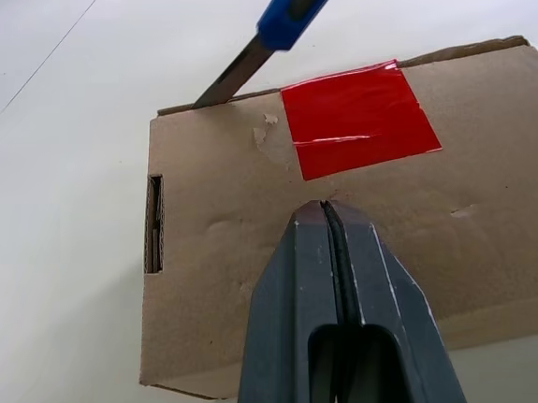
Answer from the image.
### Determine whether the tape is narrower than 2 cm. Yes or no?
No

